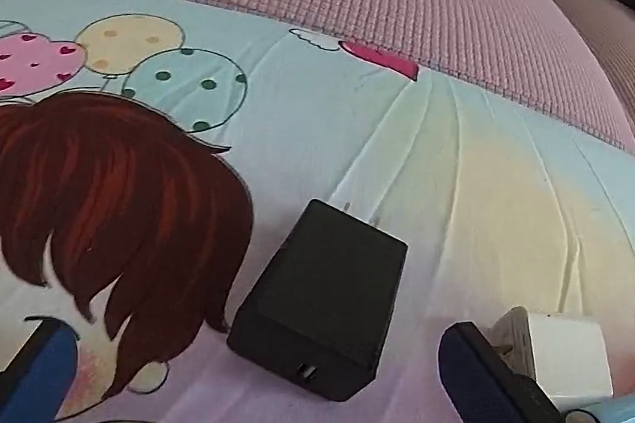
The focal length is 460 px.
If you sort the black charger at [321, 300] and the white charger at [561, 349] by negative x ascending, which is at index 0, the white charger at [561, 349] or the black charger at [321, 300]?
a) the white charger
b) the black charger
Answer: a)
Gust hitting the white charger at [561, 349] on its centre-facing side: would it move right or left in the photo?
a) right
b) left
Answer: a)
